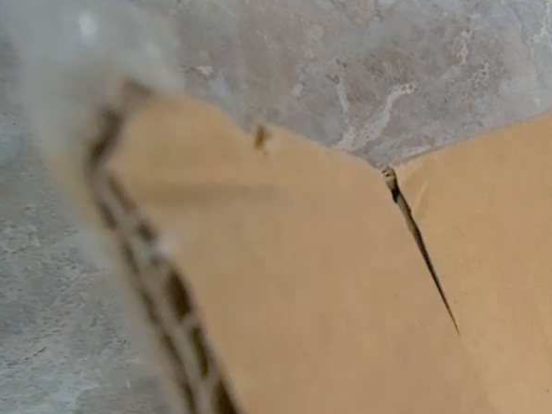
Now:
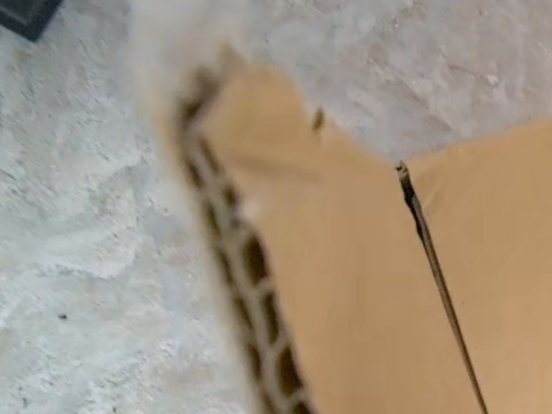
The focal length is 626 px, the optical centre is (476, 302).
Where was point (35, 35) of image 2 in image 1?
out of view
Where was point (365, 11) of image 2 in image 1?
out of view
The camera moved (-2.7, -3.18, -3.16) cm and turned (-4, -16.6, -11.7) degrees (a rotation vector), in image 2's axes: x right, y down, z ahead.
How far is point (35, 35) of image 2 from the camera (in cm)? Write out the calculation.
Match in image 1: out of view, so can't triangulate
Depth ≈ 28.4 cm
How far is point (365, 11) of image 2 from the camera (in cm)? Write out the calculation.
Match in image 1: out of view, so can't triangulate
Depth ≈ 36.1 cm
